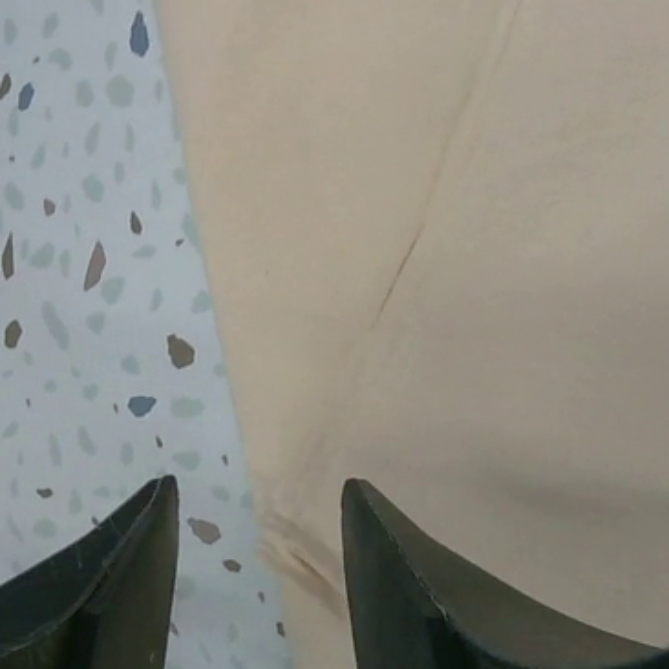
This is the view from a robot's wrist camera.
Q: For alignment with the cloth at [545, 234], would you move the gripper left or right? Reply in plain English.
A: The cloth at [545, 234] is positioned to the gripper's right.
Q: Ignoring left-right and up-down, how far ahead of the fingers along the tool axis is the cloth at [545, 234]? Reply in plain English.
A: The remaining forward travel before the fingers are even with the cloth at [545, 234] is 104 millimetres.
